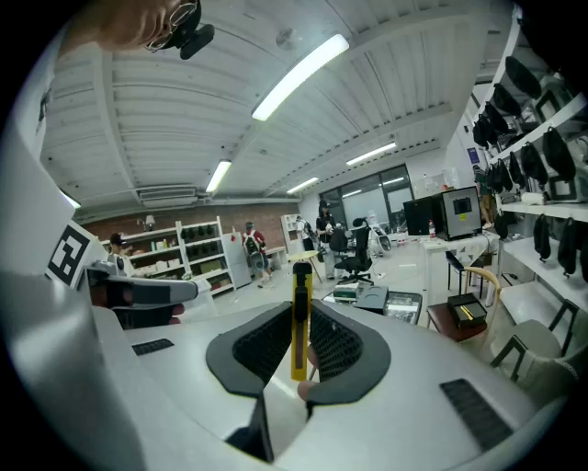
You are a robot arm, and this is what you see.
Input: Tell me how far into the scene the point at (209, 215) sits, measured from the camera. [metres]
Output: 3.587 m
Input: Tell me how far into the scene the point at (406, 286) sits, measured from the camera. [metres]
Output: 1.675 m
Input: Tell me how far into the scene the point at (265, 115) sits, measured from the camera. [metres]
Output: 1.243 m
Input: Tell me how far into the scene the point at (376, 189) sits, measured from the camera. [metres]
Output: 4.227 m
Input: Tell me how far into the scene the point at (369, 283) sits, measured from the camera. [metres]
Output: 2.118 m
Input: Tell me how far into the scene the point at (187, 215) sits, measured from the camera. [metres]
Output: 3.178 m
